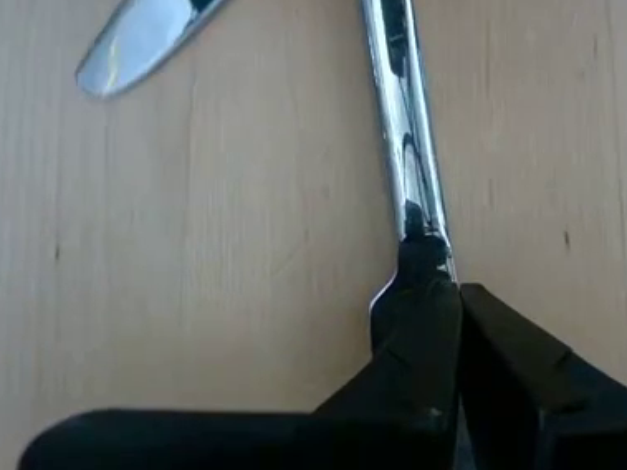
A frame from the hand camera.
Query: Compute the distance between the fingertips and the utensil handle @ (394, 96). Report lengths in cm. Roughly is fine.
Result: 5
